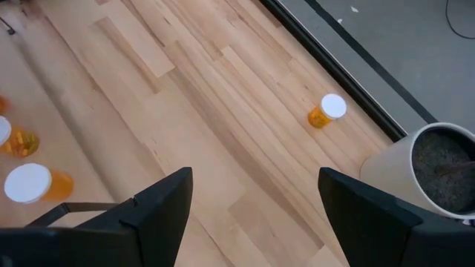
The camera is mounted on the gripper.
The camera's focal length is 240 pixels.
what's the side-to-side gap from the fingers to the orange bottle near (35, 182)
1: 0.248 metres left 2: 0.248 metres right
1
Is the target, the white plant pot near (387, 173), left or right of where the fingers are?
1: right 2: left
1
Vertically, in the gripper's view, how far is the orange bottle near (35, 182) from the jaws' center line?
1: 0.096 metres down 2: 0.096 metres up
1
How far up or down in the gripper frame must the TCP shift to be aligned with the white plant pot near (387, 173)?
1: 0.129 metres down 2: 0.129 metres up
1
